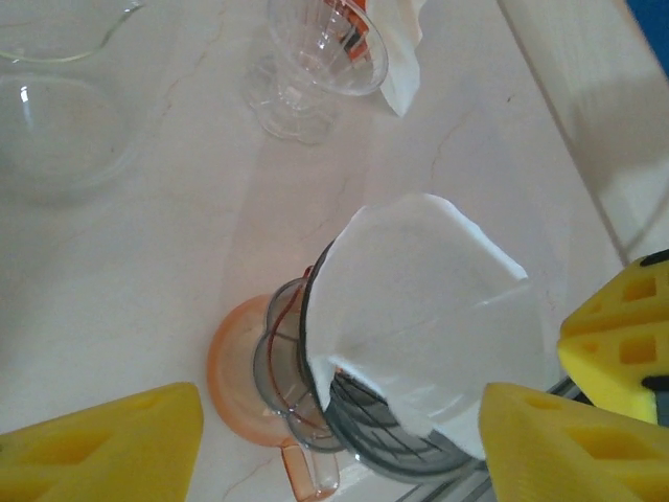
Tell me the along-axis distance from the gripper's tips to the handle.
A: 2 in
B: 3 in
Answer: B
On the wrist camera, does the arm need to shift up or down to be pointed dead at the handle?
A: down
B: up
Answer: A
